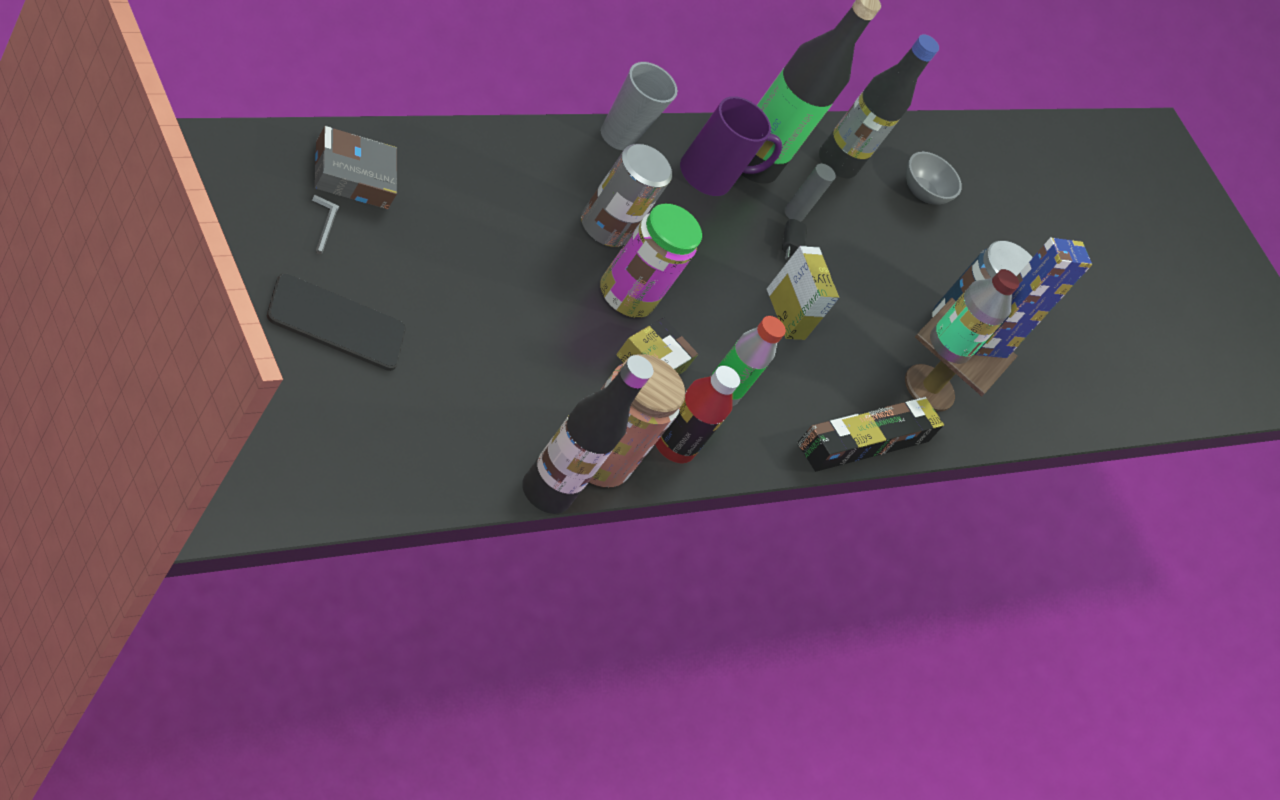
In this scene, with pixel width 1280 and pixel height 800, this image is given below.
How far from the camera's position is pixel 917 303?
11.005 feet

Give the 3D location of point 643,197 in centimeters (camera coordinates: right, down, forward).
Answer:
(0.4, -23.9, 308.1)

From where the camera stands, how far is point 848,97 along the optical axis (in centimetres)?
486.6

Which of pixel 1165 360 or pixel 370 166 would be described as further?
pixel 1165 360

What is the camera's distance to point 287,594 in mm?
3590

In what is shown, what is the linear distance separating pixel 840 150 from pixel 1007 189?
306 millimetres

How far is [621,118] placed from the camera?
322.8 cm

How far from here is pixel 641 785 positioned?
367.3cm

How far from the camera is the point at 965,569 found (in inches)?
167.02

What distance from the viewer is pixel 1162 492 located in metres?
4.592

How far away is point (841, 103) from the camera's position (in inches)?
190.74

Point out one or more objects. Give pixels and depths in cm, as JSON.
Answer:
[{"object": "bottle", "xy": [753, 353], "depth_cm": 300.9}, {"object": "box", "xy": [869, 434], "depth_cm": 310.4}]

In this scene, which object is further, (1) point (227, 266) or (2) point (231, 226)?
(2) point (231, 226)

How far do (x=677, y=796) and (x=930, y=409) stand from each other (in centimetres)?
80.6

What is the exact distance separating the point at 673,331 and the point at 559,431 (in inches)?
12.54

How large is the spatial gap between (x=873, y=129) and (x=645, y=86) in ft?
1.055

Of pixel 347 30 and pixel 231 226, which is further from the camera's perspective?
pixel 347 30

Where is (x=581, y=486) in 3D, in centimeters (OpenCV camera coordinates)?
(-6.3, 9.3, 282.1)
